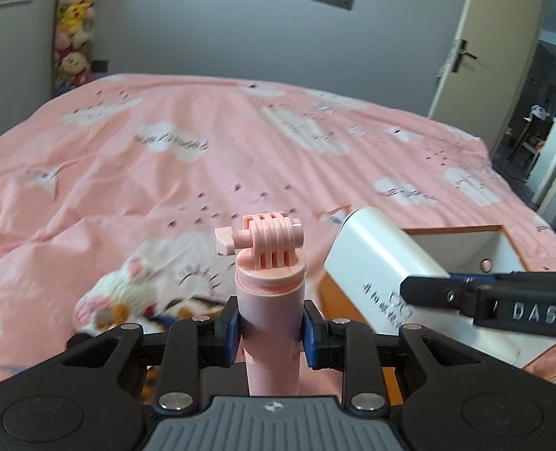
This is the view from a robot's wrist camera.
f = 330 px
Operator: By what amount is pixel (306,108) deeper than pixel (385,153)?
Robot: About 13.9 centimetres
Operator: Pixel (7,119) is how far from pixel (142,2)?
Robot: About 104.5 centimetres
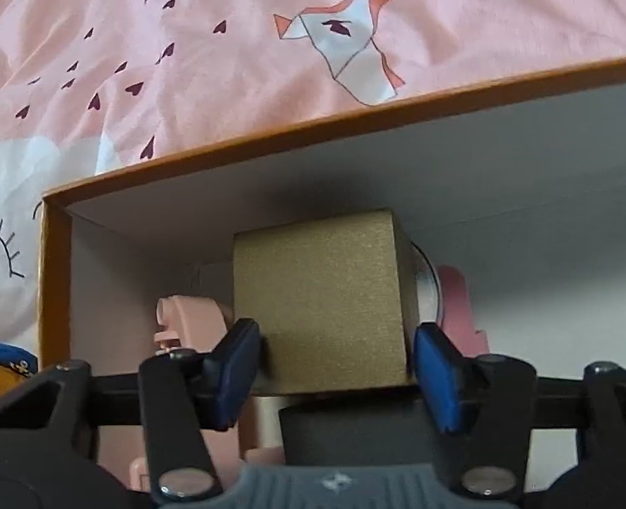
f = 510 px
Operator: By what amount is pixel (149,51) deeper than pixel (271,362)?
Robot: About 17.5 centimetres
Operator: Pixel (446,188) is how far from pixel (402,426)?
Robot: About 9.0 centimetres
